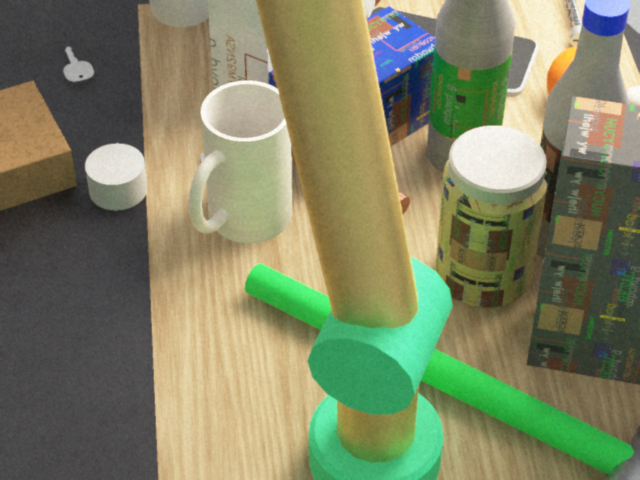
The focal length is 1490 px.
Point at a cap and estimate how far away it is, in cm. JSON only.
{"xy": [116, 176], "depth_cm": 117.5}
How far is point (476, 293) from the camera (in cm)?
110.4
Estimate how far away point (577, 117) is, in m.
0.954
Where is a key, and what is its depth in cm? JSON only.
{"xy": [77, 69], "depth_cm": 130.2}
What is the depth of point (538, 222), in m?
1.073
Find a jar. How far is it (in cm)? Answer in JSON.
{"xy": [491, 215], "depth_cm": 104.2}
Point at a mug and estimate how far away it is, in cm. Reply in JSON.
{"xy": [243, 164], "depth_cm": 110.3}
